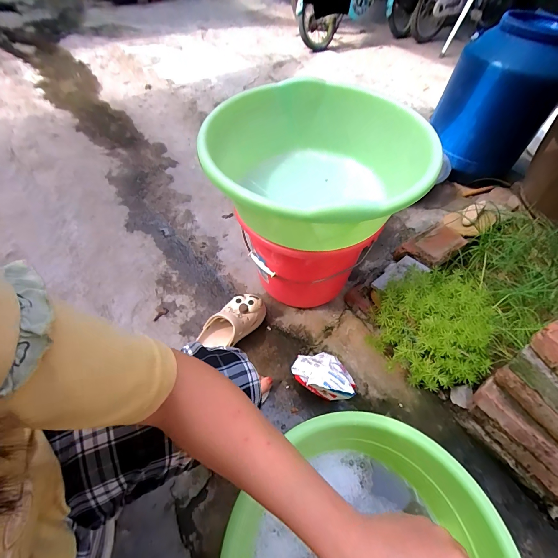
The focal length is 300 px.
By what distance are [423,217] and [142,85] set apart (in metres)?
2.03

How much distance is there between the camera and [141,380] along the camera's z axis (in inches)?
9.26

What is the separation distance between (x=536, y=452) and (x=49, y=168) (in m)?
2.07

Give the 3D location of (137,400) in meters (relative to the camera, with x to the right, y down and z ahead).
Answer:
(-0.108, 0.093, 0.233)

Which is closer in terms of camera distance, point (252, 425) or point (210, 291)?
point (252, 425)

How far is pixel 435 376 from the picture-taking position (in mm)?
656

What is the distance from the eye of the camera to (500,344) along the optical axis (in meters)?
0.87

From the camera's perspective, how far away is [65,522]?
1.120 ft

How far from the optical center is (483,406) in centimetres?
68.3

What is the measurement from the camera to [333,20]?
154.7 centimetres

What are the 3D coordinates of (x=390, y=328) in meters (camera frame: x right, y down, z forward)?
(0.272, 0.120, 0.740)

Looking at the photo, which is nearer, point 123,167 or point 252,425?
point 252,425

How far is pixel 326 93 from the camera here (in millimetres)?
683

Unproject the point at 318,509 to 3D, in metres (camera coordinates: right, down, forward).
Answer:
(0.031, 0.183, 0.242)

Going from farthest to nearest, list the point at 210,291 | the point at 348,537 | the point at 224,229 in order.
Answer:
the point at 224,229 > the point at 210,291 > the point at 348,537

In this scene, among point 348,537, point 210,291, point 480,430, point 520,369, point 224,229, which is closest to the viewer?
point 348,537

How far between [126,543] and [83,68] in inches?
99.99

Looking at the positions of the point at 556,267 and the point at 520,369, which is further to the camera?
the point at 556,267

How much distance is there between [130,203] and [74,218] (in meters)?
0.22

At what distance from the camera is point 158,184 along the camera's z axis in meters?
1.37

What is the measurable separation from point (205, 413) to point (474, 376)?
656 mm

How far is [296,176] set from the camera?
784 mm

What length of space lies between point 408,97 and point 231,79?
1027mm
